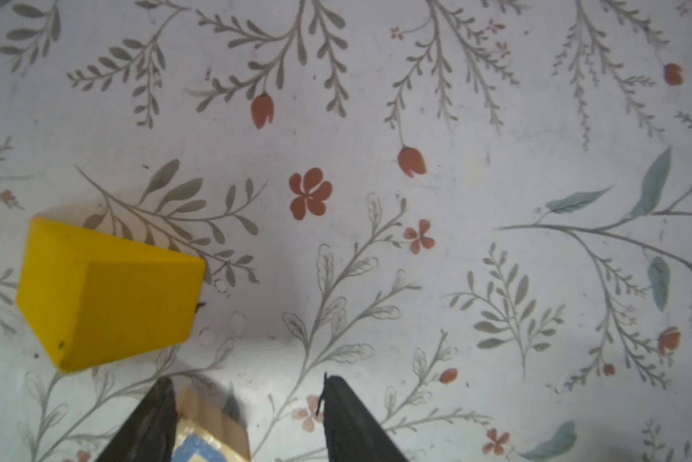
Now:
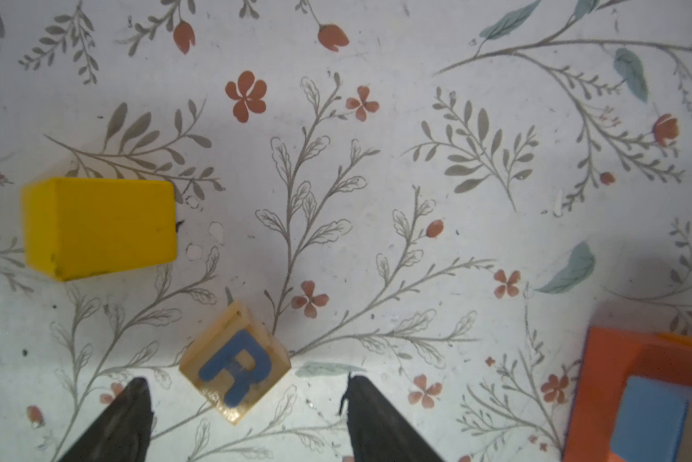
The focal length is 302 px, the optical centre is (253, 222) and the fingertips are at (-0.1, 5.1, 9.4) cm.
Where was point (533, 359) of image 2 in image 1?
out of view
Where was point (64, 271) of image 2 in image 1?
[71, 363]
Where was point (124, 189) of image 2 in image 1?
[158, 269]
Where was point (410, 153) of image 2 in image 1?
[448, 298]
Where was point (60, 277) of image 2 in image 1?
[65, 367]
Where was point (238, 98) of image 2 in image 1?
[299, 193]
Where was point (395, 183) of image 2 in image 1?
[426, 323]
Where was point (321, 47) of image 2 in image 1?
[397, 167]
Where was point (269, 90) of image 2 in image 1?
[333, 195]
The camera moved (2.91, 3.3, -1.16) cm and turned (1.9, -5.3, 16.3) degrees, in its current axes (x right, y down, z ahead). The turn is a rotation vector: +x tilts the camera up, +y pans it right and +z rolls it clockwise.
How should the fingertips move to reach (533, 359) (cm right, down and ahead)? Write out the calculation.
Same point in image 1: out of view, so can't triangulate
Estimated depth ~ 12.8 cm
Right of the camera ~ 12.0 cm
Down from the camera ~ 5.4 cm
From the fingertips = (right, down, depth) - fingertips = (12.0, 5.4, 12.8) - (-0.1, 5.1, 9.4) = (12.1, 0.3, 3.4) cm
Between the fingers? no
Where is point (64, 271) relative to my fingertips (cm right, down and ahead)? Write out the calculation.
Same point in image 1: (71, 363)
Lens distortion: small
Without the rotation = (71, 363) rotated by (-1.9, 5.3, -16.3) degrees = (150, 410)
Disparity in y = 410 - 271 = 139 px
Pixels from centre = 410 - 222 = 188 px
Depth = (focal length * move down - pixels from centre * move ahead) / disparity = (302 * 3.3 - 188 * (-1.16)) / 139 = (996.6 - (-218.08)) / 139 = 1214.68 / 139 = 8.7 cm
Right of the camera = (x - centre x) * depth / focal length = (64 - 253) * 8.7 / 302 = -5.4 cm
Down from the camera = (y - centre y) * depth / focal length = (271 - 222) * 8.7 / 302 = 1.4 cm
From the fingertips = (right, down, depth) - fingertips = (-5.4, 1.4, 8.7) - (-0.1, 5.1, 9.4) = (-5.3, -3.7, -0.7) cm
Between the fingers? no
